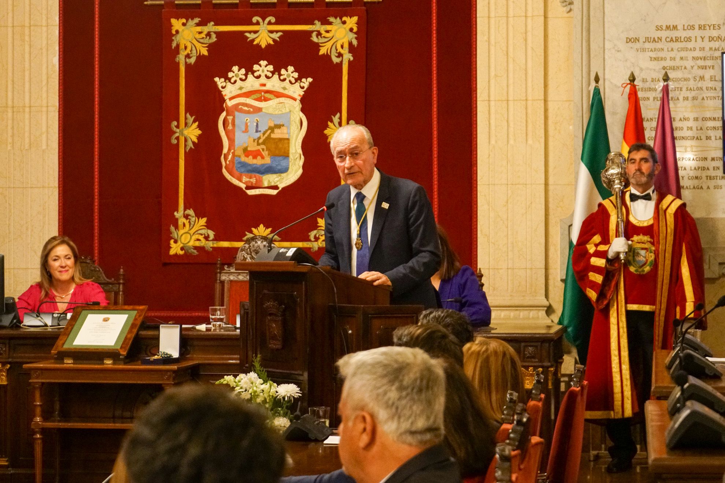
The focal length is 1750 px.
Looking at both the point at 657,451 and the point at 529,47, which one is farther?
the point at 529,47

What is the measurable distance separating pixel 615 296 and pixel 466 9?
347 centimetres

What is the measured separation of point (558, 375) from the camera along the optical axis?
447 inches

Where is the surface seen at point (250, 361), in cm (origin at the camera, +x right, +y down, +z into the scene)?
(-42, 45, 649)

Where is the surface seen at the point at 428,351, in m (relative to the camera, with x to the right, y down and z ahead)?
(0.18, 0.31, 4.84)

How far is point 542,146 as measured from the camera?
13.4 metres

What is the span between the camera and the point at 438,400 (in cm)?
324

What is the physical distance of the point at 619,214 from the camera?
36.0ft

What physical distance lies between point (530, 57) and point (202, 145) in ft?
9.02

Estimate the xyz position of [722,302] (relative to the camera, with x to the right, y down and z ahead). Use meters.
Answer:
(1.49, 0.25, 7.23)

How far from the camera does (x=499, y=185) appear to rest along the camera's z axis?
13.6m

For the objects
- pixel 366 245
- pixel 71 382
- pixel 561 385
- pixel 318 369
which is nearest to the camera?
pixel 318 369

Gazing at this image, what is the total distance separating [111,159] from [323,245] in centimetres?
188

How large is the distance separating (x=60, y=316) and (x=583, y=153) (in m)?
3.95

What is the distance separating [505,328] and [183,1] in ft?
13.1

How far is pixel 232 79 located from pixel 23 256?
2.25 meters

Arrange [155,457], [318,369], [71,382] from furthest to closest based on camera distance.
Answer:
[71,382] → [318,369] → [155,457]

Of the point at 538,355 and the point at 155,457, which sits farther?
the point at 538,355

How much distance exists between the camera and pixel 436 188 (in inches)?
543

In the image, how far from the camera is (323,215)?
14.1 m

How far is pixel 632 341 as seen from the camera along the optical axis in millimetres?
11187

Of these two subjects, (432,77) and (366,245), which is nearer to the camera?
(366,245)

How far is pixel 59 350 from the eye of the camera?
9.83 meters
